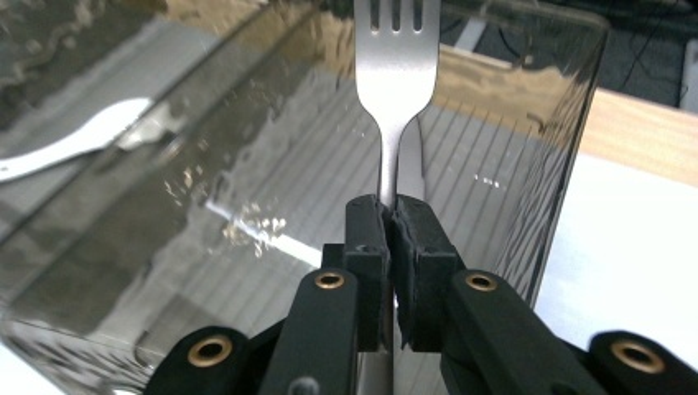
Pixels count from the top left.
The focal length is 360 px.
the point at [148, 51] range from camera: 307mm
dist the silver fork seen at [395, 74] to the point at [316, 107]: 179mm
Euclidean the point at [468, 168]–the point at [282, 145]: 124mm
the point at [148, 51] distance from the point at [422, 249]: 329mm
